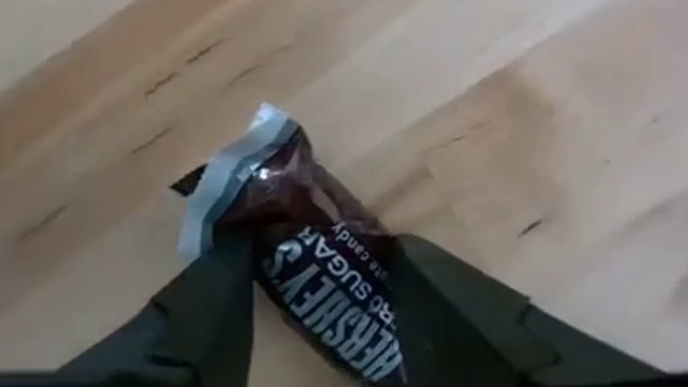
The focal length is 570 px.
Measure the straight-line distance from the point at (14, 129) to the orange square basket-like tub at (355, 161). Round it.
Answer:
I can't spot any orange square basket-like tub.
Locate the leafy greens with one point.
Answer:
I'd need a view that shows the leafy greens, and this one doesn't.
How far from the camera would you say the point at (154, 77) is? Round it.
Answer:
Approximately 9 cm.
